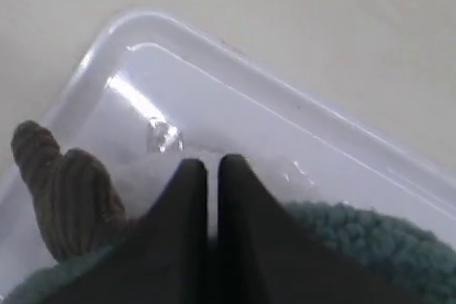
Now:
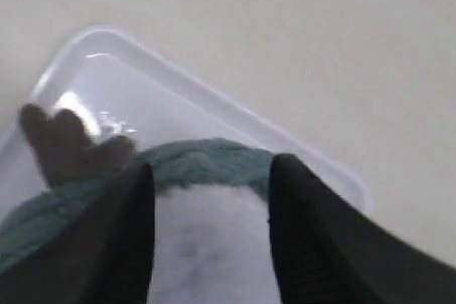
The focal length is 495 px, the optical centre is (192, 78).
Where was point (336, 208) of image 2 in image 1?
on the gripper
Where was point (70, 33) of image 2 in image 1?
[108, 18]
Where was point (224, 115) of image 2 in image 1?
[315, 124]
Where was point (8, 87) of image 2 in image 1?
[31, 89]
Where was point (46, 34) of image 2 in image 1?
[77, 20]
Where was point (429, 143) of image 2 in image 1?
out of view
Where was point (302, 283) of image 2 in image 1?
on the gripper
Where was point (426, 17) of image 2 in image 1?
out of view
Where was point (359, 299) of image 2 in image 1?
on the gripper
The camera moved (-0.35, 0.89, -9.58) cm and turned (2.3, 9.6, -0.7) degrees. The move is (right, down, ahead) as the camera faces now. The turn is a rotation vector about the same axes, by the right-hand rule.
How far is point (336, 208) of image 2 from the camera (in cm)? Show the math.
In image 1: it moves with the camera, so can't triangulate
Depth ≈ 8.8 cm
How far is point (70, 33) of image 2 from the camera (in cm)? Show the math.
In image 1: (108, 18)
Lens distortion: small
Corrected for the turn = (108, 18) rotated by (-2.3, -9.6, 0.7) degrees = (21, 34)
Shift in x = 21 - 70 = -49 px
Pixels from centre = 21 - 192 = -171 px
Depth = (focal length * move right - pixels from centre * move ahead) / shift = (495 * (-0.35) - (-171) * (-9.58)) / (-49) = (-173.25 - 1638.18) / (-49) = -1811.43 / (-49) = 37.0 cm
